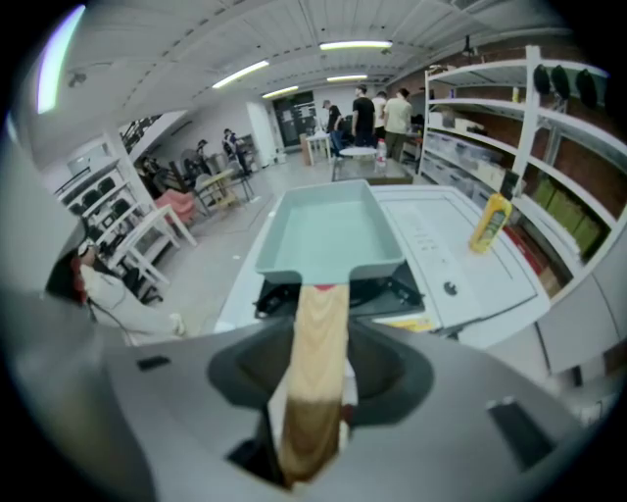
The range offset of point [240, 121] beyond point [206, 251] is 1.81 m.
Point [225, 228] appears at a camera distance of 2.36 m.
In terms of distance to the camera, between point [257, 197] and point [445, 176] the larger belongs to point [257, 197].
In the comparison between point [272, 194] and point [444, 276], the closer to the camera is point [444, 276].
